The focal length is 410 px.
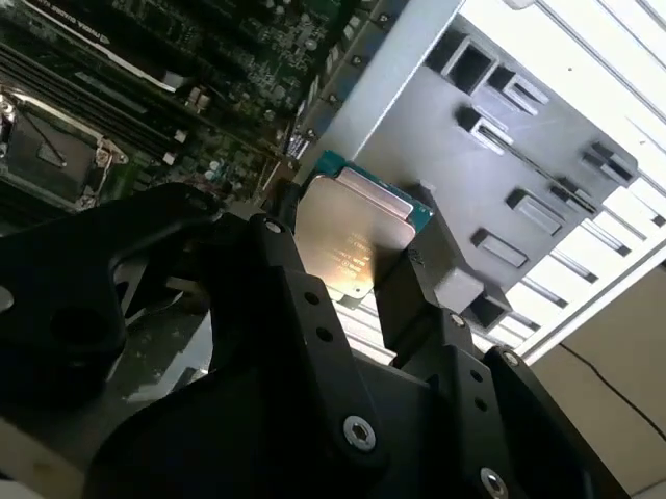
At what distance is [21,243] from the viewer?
0.069 meters

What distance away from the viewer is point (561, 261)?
415 millimetres

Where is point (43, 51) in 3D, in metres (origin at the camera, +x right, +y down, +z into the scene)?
(-0.201, -0.138, 0.284)

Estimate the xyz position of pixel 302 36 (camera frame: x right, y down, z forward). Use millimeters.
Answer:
(-21, -146, 282)

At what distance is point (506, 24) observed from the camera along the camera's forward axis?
0.992ft

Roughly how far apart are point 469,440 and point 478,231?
1.105ft

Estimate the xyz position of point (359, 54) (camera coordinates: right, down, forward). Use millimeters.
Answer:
(12, -89, 187)

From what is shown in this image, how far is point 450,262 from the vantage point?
0.250m

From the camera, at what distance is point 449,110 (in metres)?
0.329

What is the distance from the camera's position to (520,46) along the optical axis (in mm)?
311

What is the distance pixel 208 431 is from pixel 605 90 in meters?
0.394

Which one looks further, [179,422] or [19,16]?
[19,16]

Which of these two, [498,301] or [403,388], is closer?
[403,388]

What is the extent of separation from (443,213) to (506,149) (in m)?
0.075

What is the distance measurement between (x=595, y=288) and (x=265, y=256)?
0.450 meters

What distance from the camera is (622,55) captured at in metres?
0.319

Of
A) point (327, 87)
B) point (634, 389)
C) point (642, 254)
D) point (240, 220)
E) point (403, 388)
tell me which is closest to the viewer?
point (403, 388)

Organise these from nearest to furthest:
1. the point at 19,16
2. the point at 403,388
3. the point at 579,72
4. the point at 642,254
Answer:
the point at 403,388
the point at 19,16
the point at 579,72
the point at 642,254

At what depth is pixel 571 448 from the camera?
3.40 inches

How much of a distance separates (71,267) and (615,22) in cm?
39.1

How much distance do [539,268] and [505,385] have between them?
0.355m

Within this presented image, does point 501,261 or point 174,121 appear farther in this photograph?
point 501,261

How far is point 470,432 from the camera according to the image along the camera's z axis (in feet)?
0.243
